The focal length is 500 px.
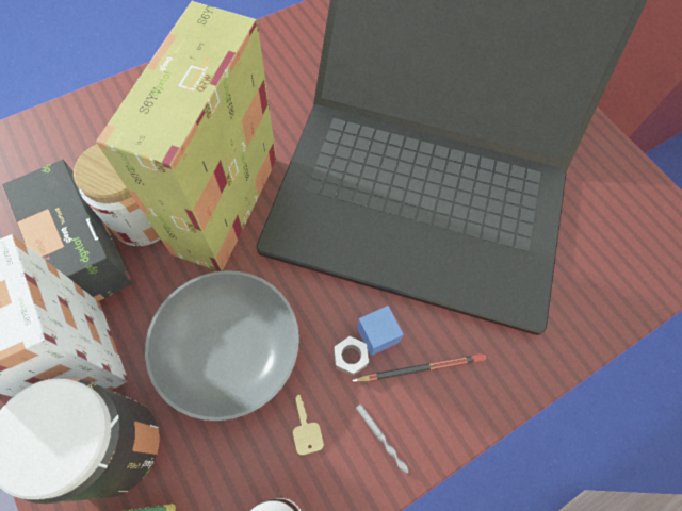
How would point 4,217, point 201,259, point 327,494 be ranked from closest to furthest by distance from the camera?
1. point 327,494
2. point 201,259
3. point 4,217

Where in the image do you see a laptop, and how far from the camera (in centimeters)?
(447, 148), 61.2 centimeters

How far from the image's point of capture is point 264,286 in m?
0.511

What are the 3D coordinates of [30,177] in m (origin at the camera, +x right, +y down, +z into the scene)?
(-0.316, -0.080, 0.507)

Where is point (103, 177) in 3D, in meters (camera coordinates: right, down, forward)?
(-0.223, -0.074, 0.468)

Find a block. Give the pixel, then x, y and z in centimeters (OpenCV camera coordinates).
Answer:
(379, 330), at (3.9, 7.5, 49.4)

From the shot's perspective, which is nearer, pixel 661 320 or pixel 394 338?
pixel 394 338

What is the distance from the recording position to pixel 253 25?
0.421m

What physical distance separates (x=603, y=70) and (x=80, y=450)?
24.16 inches

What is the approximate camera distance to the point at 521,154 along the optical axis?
61.0 centimetres

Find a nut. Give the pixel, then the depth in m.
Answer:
(353, 345), 0.507 m

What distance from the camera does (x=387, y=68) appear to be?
0.593 meters

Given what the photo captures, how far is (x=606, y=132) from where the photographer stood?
647mm

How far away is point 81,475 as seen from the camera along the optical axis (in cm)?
34.7

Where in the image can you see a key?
[306,432]

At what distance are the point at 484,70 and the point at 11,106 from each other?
1726 millimetres

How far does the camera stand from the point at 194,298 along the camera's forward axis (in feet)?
1.691

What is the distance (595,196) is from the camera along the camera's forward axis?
0.607 metres

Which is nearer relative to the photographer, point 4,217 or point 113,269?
point 113,269

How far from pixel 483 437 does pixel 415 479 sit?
79 millimetres

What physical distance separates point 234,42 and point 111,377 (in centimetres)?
32.2
